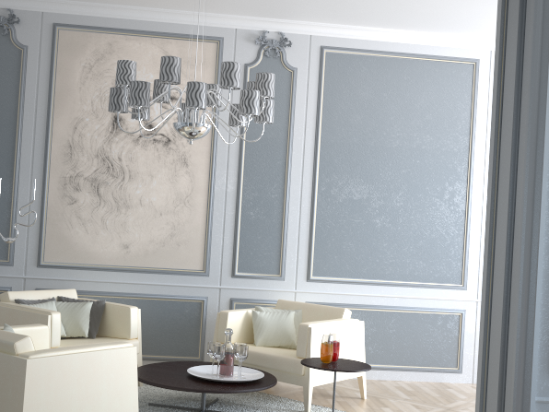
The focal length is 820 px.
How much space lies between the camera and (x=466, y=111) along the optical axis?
21.6ft

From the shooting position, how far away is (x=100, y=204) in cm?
614

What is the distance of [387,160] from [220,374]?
2.40 metres

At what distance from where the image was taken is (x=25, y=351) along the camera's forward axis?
11.9 feet

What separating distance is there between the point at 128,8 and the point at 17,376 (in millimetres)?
3430

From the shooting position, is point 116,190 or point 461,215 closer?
point 116,190

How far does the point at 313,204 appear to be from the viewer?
20.9 feet

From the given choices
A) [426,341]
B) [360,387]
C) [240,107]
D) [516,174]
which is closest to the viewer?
[516,174]

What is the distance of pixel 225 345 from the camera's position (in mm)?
4901

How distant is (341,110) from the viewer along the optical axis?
6423 mm

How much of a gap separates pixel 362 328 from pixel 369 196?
120 cm

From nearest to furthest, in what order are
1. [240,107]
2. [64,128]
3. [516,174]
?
[516,174] → [240,107] → [64,128]

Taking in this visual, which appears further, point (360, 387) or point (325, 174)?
point (325, 174)

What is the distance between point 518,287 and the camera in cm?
280

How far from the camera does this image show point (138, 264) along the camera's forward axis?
6.18 metres

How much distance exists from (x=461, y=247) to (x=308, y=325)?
1900mm

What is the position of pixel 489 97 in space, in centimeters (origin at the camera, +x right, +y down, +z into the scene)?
(172, -87, 661)

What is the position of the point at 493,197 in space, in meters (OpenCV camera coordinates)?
(0.80, -0.03, 3.02)

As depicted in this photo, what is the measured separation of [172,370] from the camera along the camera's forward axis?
199 inches

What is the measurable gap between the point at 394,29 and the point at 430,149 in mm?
982

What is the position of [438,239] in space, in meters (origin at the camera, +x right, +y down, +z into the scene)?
(1.29, 0.26, 6.54)

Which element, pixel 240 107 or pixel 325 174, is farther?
pixel 325 174

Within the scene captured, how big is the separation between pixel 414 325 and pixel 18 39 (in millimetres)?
3759
